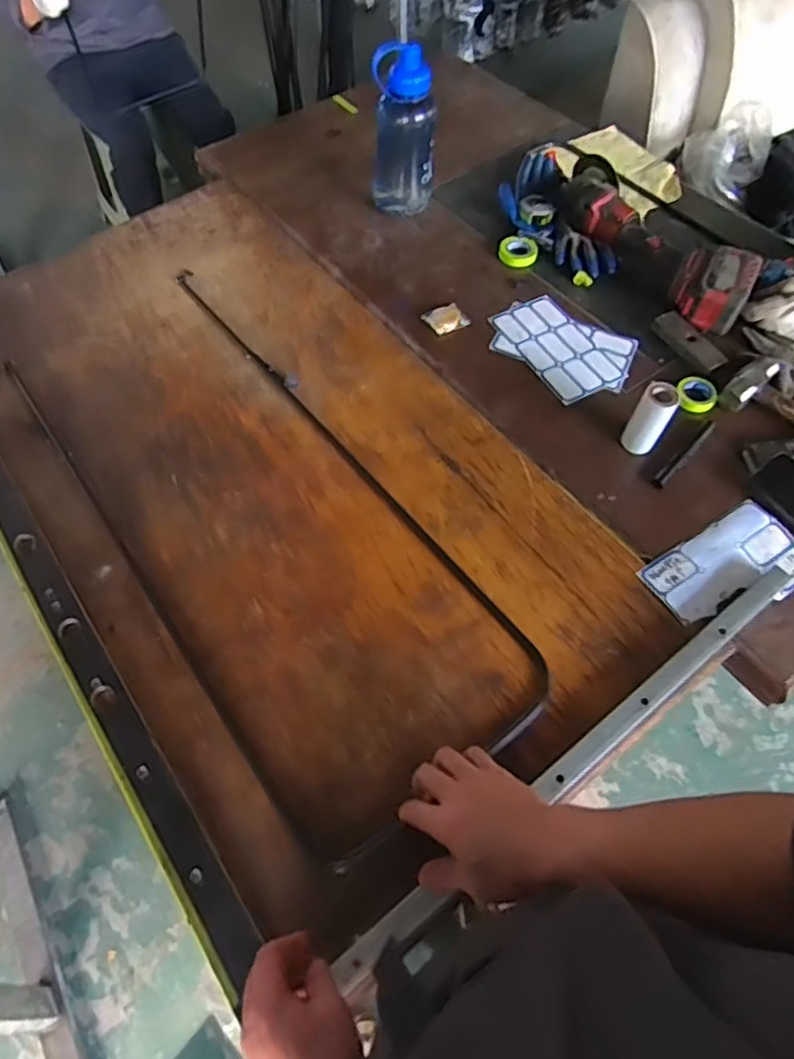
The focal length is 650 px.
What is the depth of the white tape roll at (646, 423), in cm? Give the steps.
Endpoints: (670, 383), (629, 454)
Actual size ~ 11.1 cm
Size in pixels = sqrt((670 - 629)**2 + (454 - 383)**2) = 82 px
Depth = focal length * actual size / size in pixels = 650 * 11.1 / 82 = 88.0 cm
